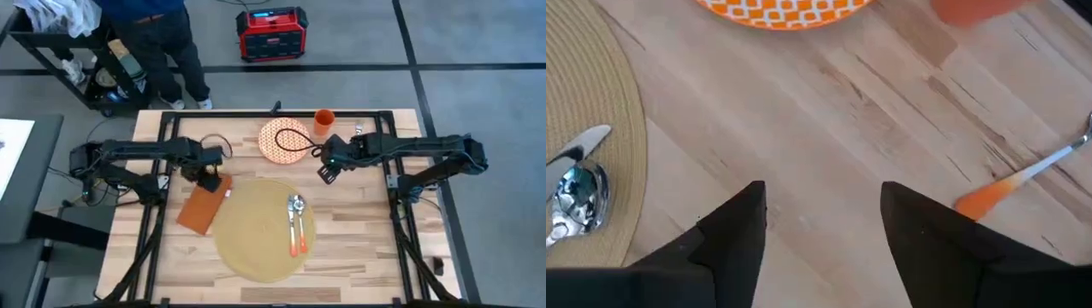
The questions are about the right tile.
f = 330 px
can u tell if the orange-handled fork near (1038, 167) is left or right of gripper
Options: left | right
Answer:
right
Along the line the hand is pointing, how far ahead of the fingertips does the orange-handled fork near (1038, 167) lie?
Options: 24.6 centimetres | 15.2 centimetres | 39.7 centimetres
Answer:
15.2 centimetres
